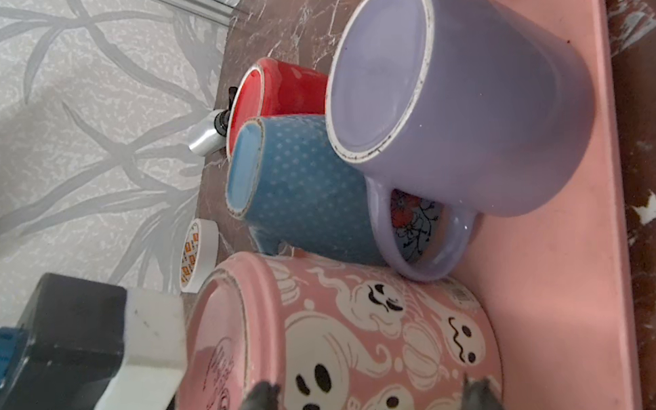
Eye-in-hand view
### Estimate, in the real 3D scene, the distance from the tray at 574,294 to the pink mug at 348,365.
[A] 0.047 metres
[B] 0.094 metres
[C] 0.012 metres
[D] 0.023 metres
[B]

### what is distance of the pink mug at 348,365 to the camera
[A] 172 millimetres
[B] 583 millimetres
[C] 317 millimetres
[A]

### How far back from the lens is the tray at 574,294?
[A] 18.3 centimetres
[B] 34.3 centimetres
[A]

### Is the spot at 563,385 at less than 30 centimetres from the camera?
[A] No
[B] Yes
[B]

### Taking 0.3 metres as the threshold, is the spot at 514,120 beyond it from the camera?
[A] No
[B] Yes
[A]

